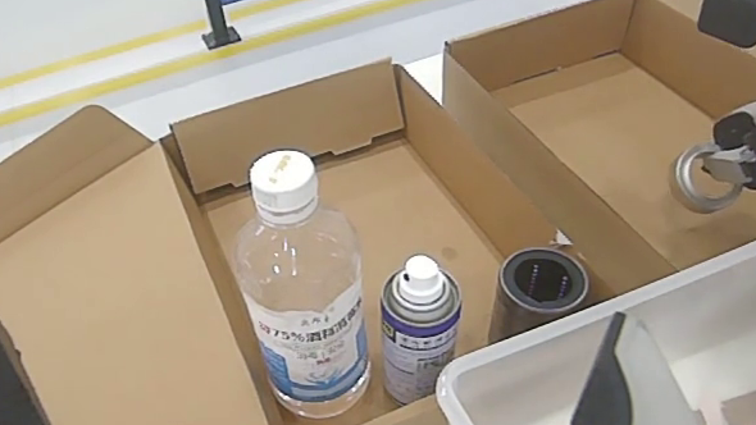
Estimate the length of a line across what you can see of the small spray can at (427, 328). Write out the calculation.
Actual size ≈ 4.1 cm
Edge pixels: (382, 330), (457, 328)
Size in the image = √((457 − 382)² + (330 − 328)²) = 75 px
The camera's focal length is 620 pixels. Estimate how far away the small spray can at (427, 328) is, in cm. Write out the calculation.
Depth = focal length × actual size ÷ size in the image = 620 × 4.1 ÷ 75 = 33.9 cm
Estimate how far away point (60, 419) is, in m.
0.38
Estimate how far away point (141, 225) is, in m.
0.46
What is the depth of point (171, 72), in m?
2.25
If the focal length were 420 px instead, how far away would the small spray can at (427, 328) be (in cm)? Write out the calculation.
Depth = focal length × actual size ÷ size in the image = 420 × 4.1 ÷ 75 = 23.0 cm
